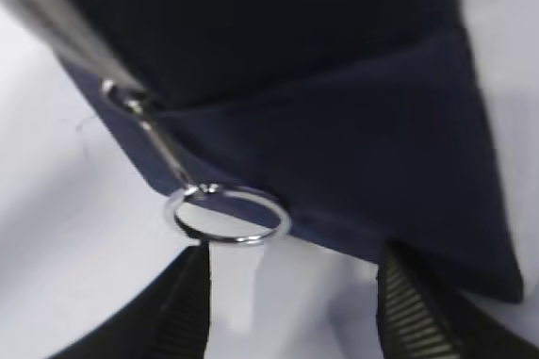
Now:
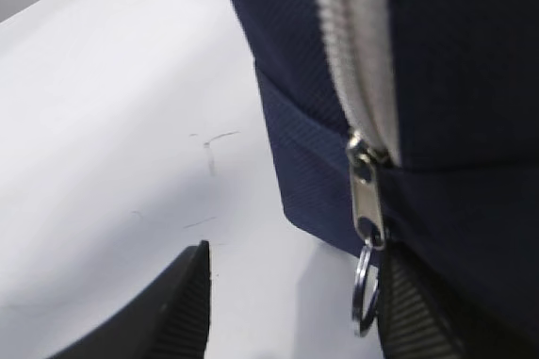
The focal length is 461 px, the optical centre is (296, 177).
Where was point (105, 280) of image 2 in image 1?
out of view
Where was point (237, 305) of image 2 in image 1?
[121, 289]
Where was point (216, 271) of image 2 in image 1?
[96, 259]
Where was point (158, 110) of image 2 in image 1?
[25, 100]
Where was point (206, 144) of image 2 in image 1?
[79, 127]
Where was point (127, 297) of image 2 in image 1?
[5, 303]
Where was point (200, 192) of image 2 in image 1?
[74, 179]
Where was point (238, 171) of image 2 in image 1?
[114, 151]
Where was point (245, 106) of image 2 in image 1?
hidden
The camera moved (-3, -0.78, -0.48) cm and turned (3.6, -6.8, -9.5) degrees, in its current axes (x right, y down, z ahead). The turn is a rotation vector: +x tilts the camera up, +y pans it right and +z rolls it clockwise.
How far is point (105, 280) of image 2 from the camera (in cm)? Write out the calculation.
In image 1: out of view, so can't triangulate
Depth: about 22.3 cm
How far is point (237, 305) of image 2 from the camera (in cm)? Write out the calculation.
In image 1: (121, 289)
Lens distortion: small
Without the rotation = (121, 289) rotated by (-3.6, 6.8, 9.5) degrees = (161, 290)
Disparity in x = 161 - 237 = -76 px
Pixels from centre = 161 - 296 = -135 px
Depth = (focal length * move right - pixels from centre * move ahead) / disparity = (461 * (-3) - (-135) * (-0.48)) / (-76) = (-1383 - 64.8) / (-76) = -1447.8 / (-76) = 19.1 cm
